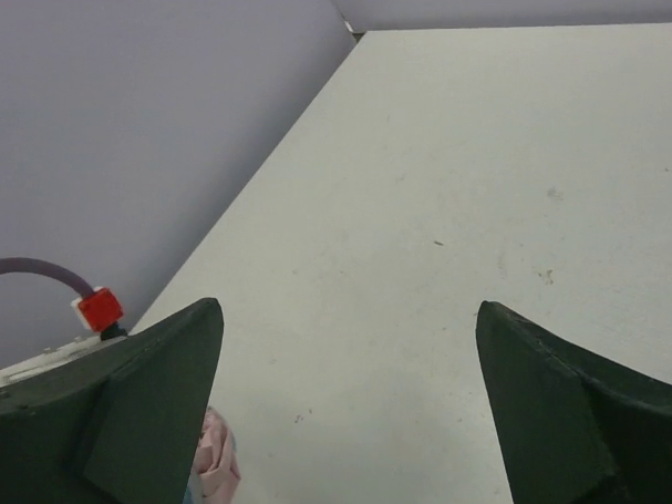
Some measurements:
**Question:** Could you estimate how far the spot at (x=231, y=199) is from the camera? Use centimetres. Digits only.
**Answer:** 84.3

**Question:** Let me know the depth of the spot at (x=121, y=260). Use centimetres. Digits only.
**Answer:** 75.1

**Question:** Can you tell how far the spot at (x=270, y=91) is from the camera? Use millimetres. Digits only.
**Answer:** 830

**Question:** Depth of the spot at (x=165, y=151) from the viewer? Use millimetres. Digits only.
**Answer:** 745

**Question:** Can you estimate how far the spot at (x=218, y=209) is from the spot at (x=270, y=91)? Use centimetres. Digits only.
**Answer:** 22.2

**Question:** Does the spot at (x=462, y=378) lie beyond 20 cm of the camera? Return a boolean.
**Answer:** true

